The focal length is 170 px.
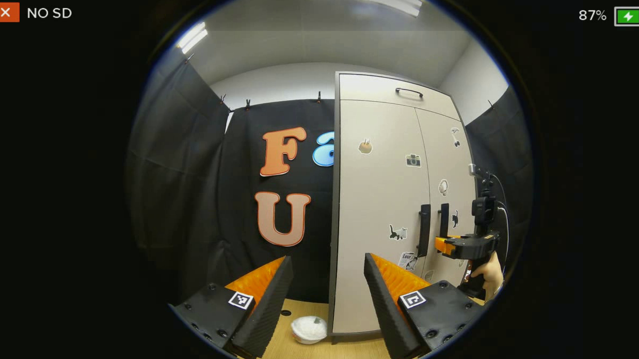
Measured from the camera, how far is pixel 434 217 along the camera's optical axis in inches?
13.81

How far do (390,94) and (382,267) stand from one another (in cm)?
57.0

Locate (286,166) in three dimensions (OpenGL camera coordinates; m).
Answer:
(-0.188, 0.085, -0.958)

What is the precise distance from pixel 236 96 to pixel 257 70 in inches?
21.81

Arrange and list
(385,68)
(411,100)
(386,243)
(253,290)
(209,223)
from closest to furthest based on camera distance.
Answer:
(253,290), (386,243), (411,100), (209,223), (385,68)

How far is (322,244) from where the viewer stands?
82.0 cm

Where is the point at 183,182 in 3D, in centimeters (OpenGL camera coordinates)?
(-64.9, -1.2, -62.0)

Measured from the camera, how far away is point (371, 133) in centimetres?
43.5

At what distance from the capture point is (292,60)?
169.9cm

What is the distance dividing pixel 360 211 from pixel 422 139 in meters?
0.30

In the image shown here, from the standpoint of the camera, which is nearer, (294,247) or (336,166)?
(336,166)

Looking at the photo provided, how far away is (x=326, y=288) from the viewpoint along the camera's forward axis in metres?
0.74

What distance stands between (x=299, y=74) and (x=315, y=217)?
6.090 ft

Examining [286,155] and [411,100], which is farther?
[286,155]

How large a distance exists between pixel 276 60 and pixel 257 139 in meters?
1.68

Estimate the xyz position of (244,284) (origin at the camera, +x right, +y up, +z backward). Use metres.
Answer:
(-0.054, -0.084, -0.089)

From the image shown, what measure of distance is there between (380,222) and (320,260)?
1.905ft

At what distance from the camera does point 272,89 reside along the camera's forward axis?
5.387ft

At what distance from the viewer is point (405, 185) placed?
0.39m

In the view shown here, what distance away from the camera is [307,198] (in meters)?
0.89

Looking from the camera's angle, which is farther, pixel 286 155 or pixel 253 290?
pixel 286 155

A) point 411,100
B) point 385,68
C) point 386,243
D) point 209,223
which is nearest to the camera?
point 386,243

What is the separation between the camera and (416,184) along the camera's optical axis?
381mm
